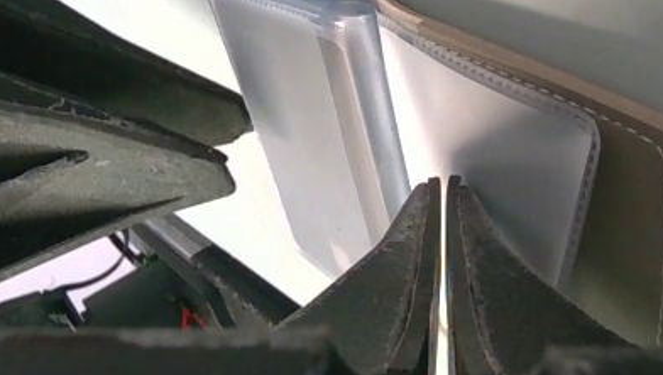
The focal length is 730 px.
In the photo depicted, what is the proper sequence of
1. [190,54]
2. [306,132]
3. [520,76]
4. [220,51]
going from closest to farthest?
[520,76] → [306,132] → [220,51] → [190,54]

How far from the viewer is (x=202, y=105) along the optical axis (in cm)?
21.5

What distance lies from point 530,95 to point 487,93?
11 millimetres

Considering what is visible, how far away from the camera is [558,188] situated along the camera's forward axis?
0.400 ft

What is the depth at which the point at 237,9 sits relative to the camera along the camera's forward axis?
18.6cm

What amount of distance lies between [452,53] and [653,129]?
0.043 metres

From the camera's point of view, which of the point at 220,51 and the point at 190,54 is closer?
the point at 220,51

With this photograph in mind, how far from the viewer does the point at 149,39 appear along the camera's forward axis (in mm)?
330

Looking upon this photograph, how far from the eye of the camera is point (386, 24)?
147 millimetres

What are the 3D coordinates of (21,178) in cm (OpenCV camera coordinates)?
(-7.5, -0.3, 19.3)

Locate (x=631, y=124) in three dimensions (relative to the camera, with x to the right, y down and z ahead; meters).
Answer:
(0.045, -0.009, 0.104)

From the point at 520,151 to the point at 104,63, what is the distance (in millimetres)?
128

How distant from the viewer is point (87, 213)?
206 mm

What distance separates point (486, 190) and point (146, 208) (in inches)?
3.94

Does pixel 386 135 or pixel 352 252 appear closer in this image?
pixel 386 135

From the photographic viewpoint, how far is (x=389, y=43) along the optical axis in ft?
0.485

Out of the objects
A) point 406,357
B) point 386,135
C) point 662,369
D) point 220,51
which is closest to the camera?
point 662,369

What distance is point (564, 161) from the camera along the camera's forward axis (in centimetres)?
11.8

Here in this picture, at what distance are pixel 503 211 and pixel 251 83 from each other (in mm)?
91

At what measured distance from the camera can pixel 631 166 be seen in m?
0.107

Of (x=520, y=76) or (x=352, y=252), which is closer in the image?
(x=520, y=76)

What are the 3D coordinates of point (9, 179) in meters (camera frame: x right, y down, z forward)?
(-0.077, -0.003, 0.193)
